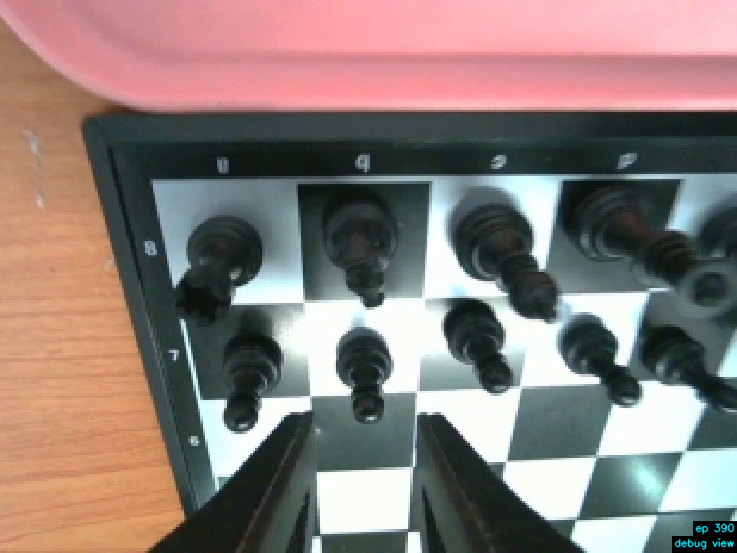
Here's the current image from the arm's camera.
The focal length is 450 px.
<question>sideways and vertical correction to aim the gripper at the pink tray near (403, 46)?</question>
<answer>0.8 cm to the right and 7.7 cm up, roughly.</answer>
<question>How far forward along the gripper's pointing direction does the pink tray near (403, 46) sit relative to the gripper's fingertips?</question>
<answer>4.7 cm or so.</answer>
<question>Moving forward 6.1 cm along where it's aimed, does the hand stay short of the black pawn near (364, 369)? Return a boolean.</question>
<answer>False</answer>
